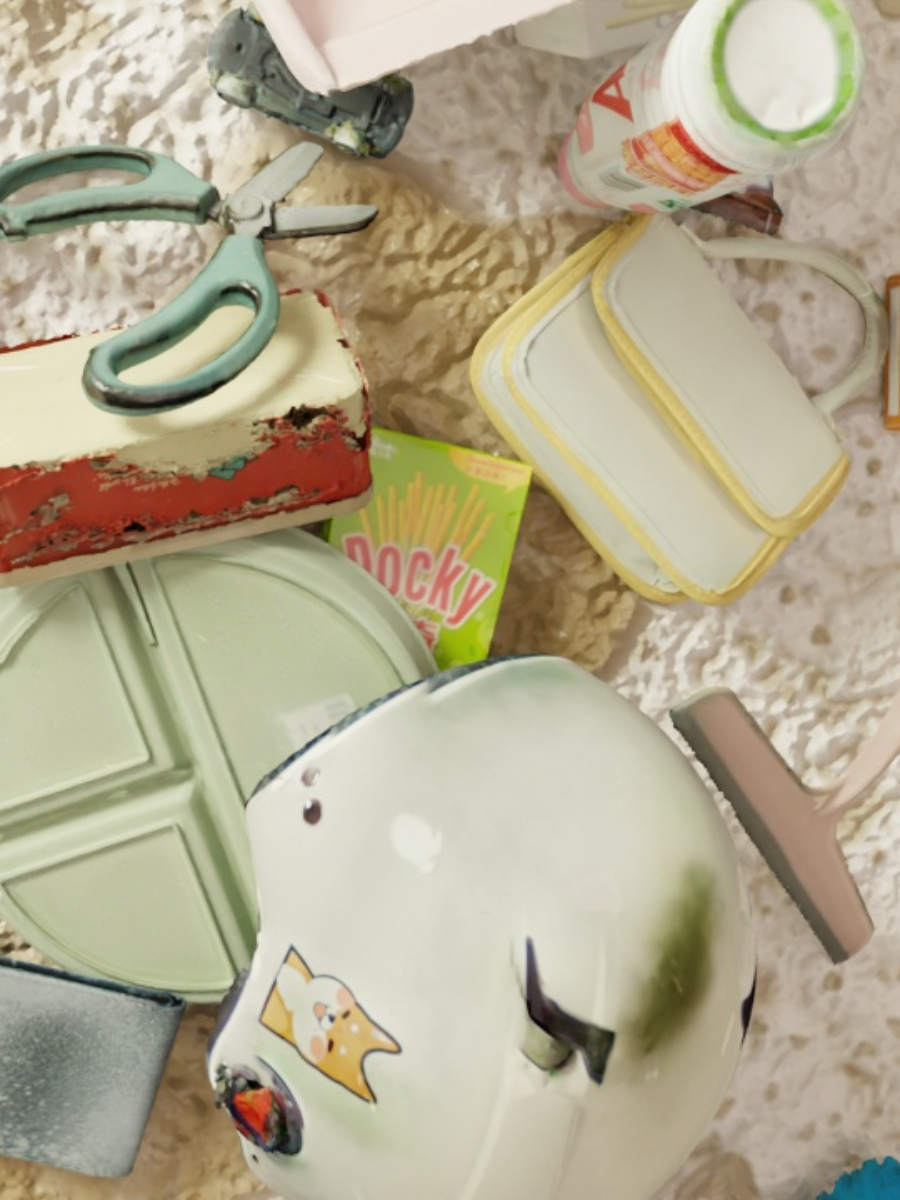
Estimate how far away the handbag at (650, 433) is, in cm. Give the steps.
Edge pixels: (567, 516), (858, 270)
True size ≈ 17.4 cm
Size in the image = √((858 - 567)² + (516 - 270)²) = 381 px
Focal length ≈ 1530 px
Depth = focal length × true size / size in the image = 1530 × 17.4 / 381 = 69.9 cm
